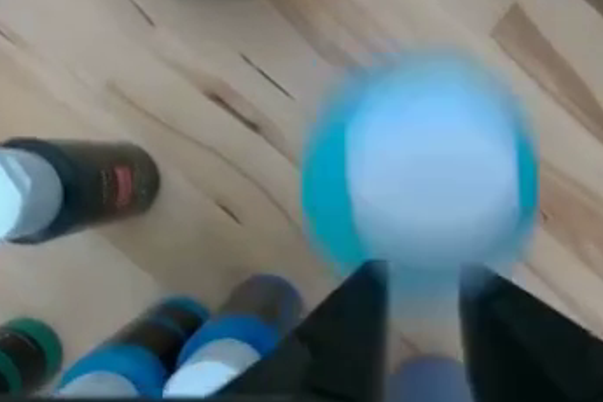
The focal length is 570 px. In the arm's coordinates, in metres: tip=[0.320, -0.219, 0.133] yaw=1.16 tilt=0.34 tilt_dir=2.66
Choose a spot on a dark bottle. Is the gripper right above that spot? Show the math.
Dark bottle: at (28, 191)
Spot straight below the gripper: (389, 222)
Error right in the picture ≈ -0.105 m
Error up in the picture ≈ 0.015 m
Picture right, in the arm's axes = (cos(yaw), sin(yaw)) = (cos(1.16), sin(1.16)) = (0.399, 0.917)
Picture up, in the arm's axes = (-sin(yaw), cos(yaw)) = (-0.917, 0.399)
Move = error right * picture right + error up * picture up = -0.105 * (0.399, 0.917) + 0.015 * (-0.917, 0.399) = (-0.056, -0.090) m
Target = tip + move = (0.320, -0.219) + (-0.056, -0.090) = (0.264, -0.309) m
Distance to move = sqrt((-0.056)^2 + (-0.090)^2) = 0.106 m
Lined up (within 0.02 m)? 0.106 >= 0.02, so no
